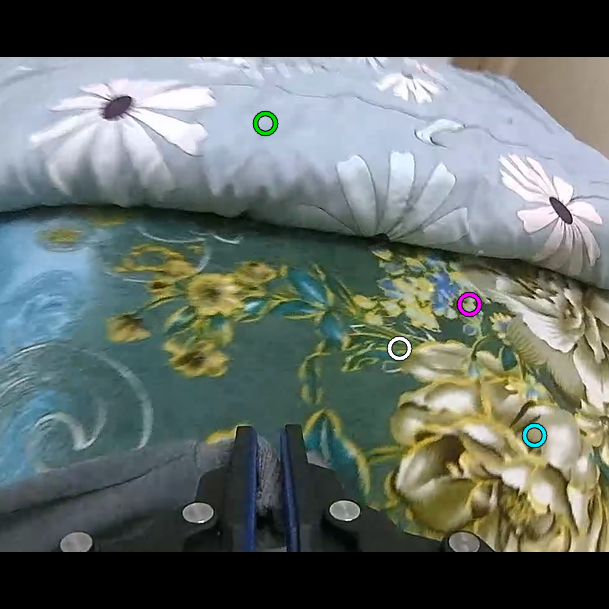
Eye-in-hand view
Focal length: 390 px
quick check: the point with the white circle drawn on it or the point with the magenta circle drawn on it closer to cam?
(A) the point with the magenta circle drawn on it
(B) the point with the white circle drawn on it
B
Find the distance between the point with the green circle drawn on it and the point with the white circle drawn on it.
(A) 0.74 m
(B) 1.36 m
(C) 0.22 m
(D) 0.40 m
C
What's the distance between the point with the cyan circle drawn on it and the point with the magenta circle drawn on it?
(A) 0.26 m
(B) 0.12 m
B
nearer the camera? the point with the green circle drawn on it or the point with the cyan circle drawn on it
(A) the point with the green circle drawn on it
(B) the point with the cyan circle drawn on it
B
